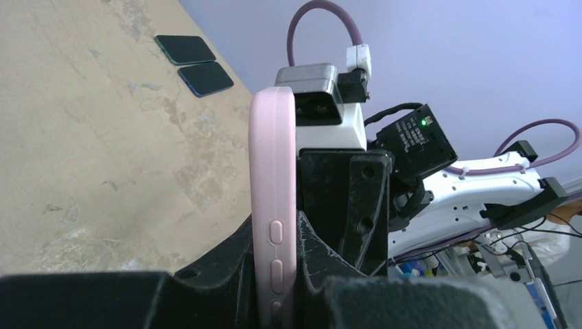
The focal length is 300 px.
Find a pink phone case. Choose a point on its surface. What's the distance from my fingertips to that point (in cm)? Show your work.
Where the fingertips would meet: at (279, 215), depth ≈ 14.8 cm
Pink phone case: at (272, 116), depth ≈ 7.7 cm
Forward = object depth - fingertip depth = 7.7 - 14.8 = -7.1 cm
Right of the fingertips ≈ 0.2 cm
Down from the fingertips ≈ -3.8 cm
Straight-line distance = sqrt(forward^2 + right^2 + down^2) = sqrt((-7.1)^2 + 0.2^2 + (-3.8)^2) = 8.1 cm
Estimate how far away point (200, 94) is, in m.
0.612
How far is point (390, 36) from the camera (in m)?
0.666
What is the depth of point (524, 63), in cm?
62.1
